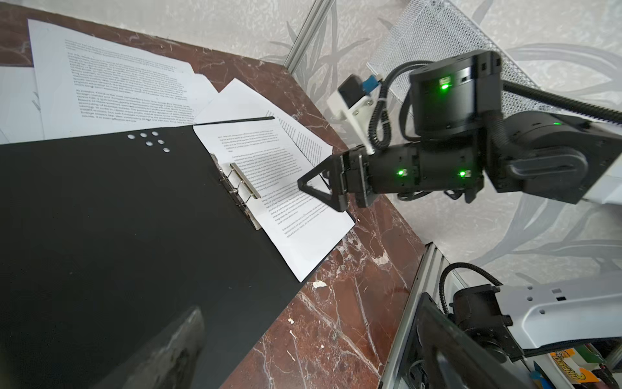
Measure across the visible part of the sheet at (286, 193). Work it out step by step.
Actual size ≈ 30.0 cm
Edge pixels: (236, 122), (328, 253)
Apparent size = √((328 − 236)² + (253 − 122)²) = 160 px
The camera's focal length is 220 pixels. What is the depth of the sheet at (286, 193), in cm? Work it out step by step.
Depth = focal length × actual size ÷ apparent size = 220 × 30.0 ÷ 160 = 41.2 cm
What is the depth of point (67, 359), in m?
0.171
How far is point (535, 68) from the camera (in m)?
0.462
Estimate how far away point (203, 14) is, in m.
0.499
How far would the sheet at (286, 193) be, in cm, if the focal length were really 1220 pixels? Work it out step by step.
Depth = focal length × actual size ÷ apparent size = 1220 × 30.0 ÷ 160 = 228.8 cm
